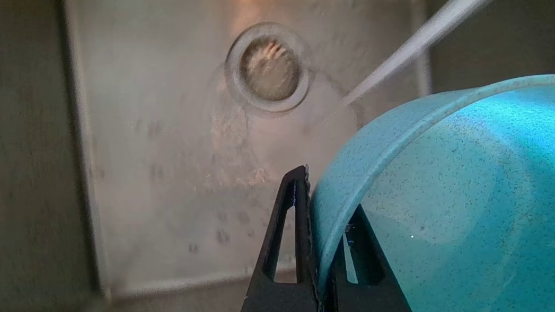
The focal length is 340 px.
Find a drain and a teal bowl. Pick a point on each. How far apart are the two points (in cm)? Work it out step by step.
Drain: pixel (267, 60), depth ≈ 44.6 cm
Teal bowl: pixel (476, 171), depth ≈ 16.6 cm
Offset across the image ≈ 19.8 cm
Depth offset = 44.6 − 16.6 = 28.0 cm
Total distance = √(offset across the image² + depth offset²) = √(19.8² + 28.0²) = 34.3 cm
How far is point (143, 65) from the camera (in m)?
0.410
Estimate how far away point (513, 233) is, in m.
0.173
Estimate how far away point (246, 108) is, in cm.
44.2
